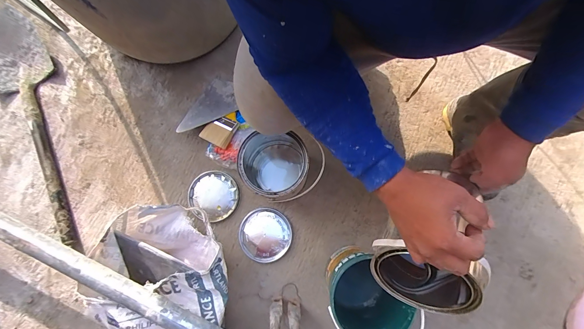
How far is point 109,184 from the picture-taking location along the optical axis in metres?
0.797

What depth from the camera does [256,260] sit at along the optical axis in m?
0.760

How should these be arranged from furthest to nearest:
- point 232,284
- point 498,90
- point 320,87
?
point 232,284, point 498,90, point 320,87

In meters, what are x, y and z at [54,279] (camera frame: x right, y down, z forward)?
(-0.660, 0.319, 0.742)

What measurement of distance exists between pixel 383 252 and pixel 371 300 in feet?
1.140

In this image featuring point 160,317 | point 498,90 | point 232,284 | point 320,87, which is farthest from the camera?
point 232,284

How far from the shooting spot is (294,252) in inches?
29.93

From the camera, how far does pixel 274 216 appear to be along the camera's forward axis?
2.551ft

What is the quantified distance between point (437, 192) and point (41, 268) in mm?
1003

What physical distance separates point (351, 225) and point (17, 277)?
93.3 cm

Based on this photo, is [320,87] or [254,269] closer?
[320,87]

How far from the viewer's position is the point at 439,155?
2.601ft

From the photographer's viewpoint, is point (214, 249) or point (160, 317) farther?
point (214, 249)

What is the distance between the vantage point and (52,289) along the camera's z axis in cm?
73.5

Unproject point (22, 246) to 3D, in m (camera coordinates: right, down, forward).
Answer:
(-0.555, 0.168, 0.551)

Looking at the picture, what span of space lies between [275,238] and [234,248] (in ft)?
0.397

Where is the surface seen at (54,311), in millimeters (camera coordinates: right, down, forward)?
(-647, 398, 727)

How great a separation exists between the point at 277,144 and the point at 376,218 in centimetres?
35.5

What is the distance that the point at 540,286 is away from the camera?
0.737m

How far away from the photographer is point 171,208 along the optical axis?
732 millimetres

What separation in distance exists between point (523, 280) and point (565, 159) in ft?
1.209

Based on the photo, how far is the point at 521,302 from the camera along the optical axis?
74.1cm

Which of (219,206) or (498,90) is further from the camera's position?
(219,206)
